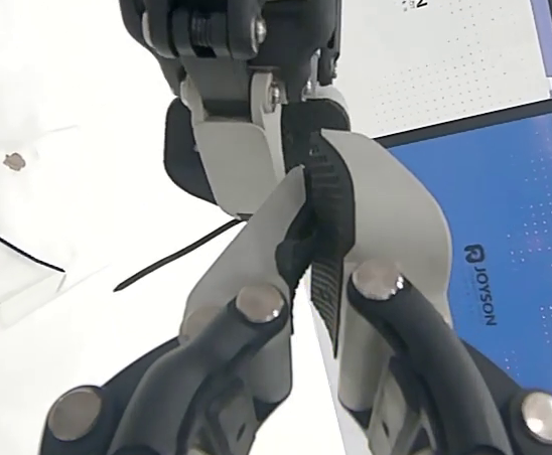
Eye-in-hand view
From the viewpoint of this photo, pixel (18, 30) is 13.4 inches away.
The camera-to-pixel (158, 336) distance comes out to 17.3 inches.
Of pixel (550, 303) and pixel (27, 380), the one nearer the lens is pixel (27, 380).
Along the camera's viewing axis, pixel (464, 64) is 69.7 inches out.
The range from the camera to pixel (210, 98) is 4.6 inches.
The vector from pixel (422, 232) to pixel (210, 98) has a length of 2.3 inches.
